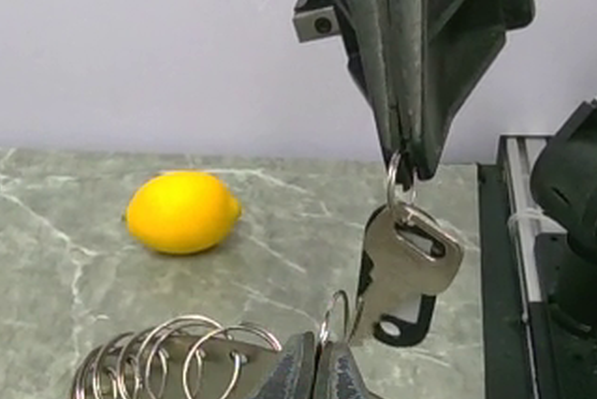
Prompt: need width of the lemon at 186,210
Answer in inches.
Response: About 3.0 inches

